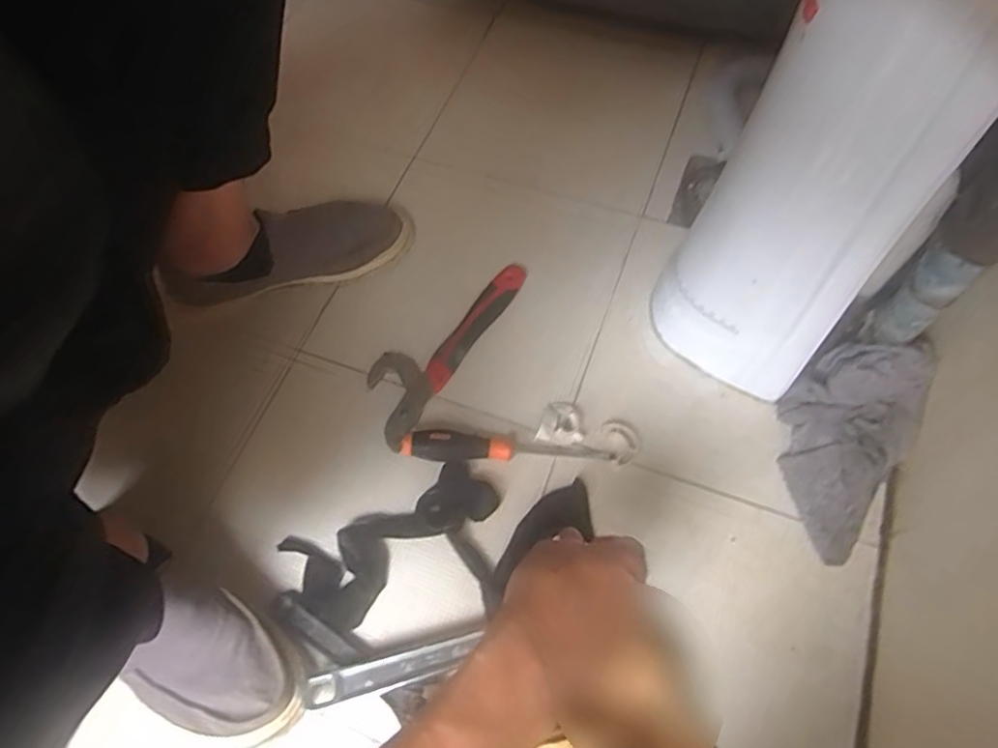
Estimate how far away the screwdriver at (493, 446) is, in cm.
58.8
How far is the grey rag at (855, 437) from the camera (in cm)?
55.6
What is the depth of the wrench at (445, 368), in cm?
65.2
